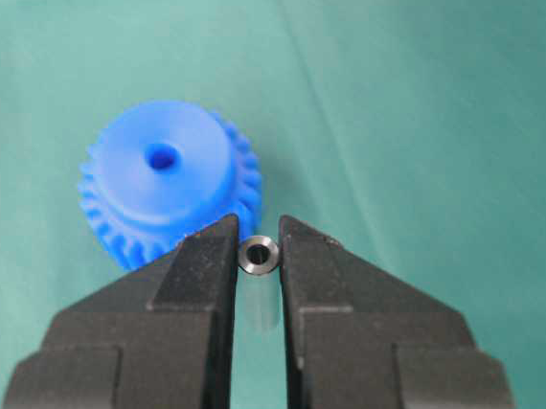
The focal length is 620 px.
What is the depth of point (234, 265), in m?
0.14
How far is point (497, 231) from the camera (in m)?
0.29
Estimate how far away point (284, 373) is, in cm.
26.0
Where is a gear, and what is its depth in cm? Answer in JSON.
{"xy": [170, 167], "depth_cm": 27.2}
